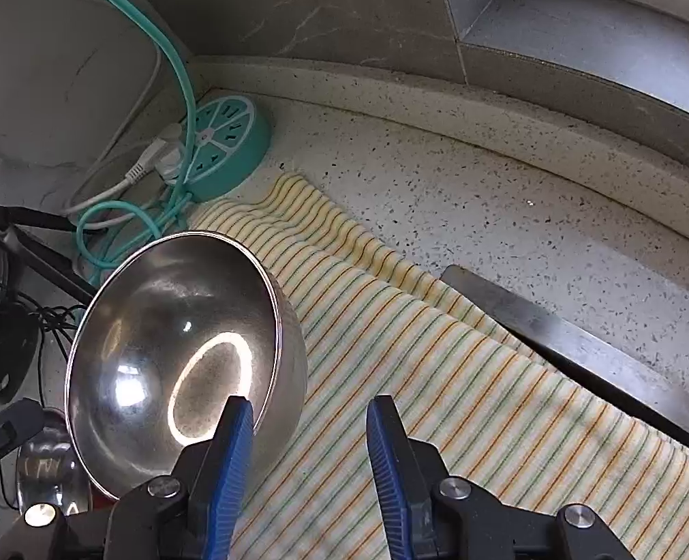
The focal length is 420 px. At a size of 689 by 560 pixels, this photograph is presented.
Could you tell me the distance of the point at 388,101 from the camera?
311 millimetres

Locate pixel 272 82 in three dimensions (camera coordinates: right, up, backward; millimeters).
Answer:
(-68, 197, -382)

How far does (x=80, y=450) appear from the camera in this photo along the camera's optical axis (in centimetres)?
17.5

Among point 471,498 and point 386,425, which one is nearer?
point 471,498

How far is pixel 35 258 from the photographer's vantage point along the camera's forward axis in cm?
27.0

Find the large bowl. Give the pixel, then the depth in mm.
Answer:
(176, 357), 210 mm

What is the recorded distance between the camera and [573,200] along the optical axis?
250mm

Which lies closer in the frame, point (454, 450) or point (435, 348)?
point (454, 450)

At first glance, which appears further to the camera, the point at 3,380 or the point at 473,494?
the point at 3,380

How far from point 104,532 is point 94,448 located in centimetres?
15.1

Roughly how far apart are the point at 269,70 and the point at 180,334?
27.9 centimetres

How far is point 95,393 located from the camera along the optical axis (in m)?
0.197

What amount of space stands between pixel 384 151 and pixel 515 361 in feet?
0.649

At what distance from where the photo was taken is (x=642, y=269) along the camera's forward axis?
8.45 inches

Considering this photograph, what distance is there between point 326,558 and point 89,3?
1.709 ft

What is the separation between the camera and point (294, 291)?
25.7cm

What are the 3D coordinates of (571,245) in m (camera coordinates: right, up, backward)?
(0.144, 0.023, -0.239)

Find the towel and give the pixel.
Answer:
(442, 438)

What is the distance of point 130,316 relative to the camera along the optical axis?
0.217 meters
